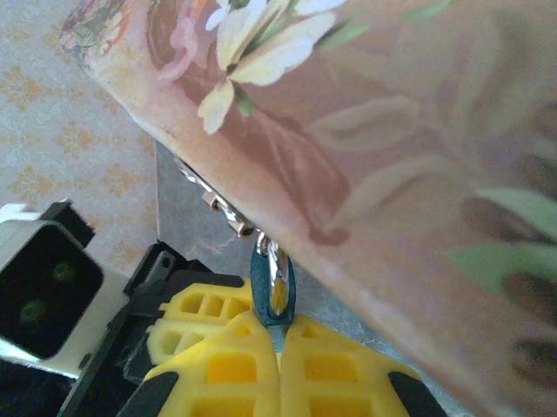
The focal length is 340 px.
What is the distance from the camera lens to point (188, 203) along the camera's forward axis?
45.0cm

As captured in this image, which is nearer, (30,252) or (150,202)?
(30,252)

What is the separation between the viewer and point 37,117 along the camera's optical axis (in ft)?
1.642

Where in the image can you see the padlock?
(259, 282)

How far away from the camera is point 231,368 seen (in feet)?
0.221

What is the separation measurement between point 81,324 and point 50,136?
47.6 cm

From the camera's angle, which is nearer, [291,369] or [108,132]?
[291,369]

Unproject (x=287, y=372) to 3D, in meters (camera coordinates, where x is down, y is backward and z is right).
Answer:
(0.030, -0.061, 0.001)

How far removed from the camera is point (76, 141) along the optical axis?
53.8 cm

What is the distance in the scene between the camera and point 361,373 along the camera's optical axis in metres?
0.062

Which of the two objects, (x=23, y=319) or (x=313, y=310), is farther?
(x=313, y=310)

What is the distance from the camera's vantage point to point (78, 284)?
143 mm

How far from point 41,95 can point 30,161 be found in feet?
0.323

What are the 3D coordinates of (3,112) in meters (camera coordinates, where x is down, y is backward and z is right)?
(-0.132, -0.475, -0.392)

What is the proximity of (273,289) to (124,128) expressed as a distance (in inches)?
22.93

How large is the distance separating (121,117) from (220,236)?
326 millimetres

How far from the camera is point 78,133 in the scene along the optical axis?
53.8cm

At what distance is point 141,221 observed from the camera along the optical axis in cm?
63.3
